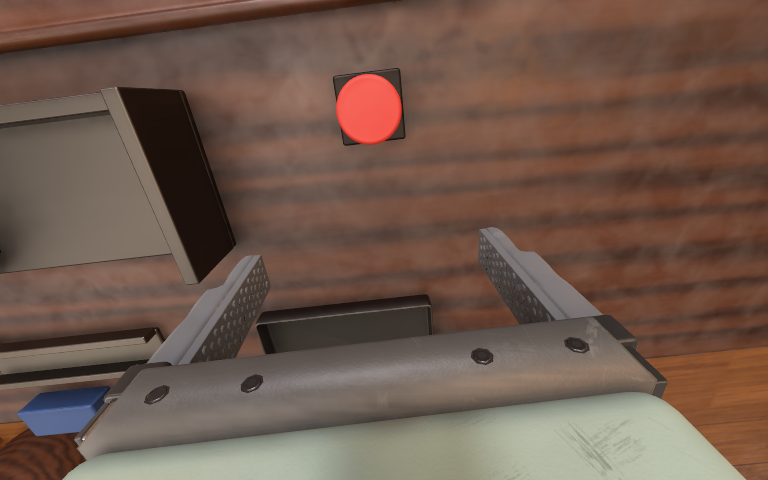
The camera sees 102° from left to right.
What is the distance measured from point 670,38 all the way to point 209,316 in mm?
471

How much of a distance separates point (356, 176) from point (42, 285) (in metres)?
0.449

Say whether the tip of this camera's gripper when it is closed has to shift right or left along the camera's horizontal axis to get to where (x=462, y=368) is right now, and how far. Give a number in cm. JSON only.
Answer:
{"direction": "right", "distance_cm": 2.3}

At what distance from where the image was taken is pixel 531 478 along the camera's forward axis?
4.6 centimetres

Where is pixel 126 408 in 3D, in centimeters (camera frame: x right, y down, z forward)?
(-5.4, 3.5, 6.6)

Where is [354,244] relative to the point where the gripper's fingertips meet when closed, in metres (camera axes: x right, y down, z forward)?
(-0.032, -0.004, 0.241)

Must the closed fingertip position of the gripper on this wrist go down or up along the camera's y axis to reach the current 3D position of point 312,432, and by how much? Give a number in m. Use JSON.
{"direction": "down", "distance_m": 0.025}

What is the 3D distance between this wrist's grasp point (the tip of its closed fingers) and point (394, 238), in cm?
24.0

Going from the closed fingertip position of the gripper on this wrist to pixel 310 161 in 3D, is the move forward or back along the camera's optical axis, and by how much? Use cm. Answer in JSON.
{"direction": "forward", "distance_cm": 19.6}

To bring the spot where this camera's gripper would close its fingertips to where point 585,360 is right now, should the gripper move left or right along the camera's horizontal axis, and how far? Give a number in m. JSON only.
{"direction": "right", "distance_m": 0.047}

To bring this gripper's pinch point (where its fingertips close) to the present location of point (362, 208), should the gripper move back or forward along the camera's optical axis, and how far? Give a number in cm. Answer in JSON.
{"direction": "forward", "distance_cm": 22.1}

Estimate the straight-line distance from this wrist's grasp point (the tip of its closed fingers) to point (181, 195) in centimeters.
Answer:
24.0

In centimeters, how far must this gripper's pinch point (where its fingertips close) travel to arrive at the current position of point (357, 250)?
24.6

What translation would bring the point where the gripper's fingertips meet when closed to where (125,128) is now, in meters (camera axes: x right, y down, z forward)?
(-0.203, -0.100, 0.089)

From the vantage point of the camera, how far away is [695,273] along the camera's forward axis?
434 mm

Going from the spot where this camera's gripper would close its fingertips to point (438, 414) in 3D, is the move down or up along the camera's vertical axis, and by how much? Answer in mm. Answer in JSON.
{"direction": "down", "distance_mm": 23}

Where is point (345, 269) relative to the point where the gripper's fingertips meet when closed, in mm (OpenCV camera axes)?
(-46, 30, 256)

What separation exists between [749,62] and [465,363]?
0.498 meters

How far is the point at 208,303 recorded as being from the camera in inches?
4.77

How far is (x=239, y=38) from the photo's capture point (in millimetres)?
309
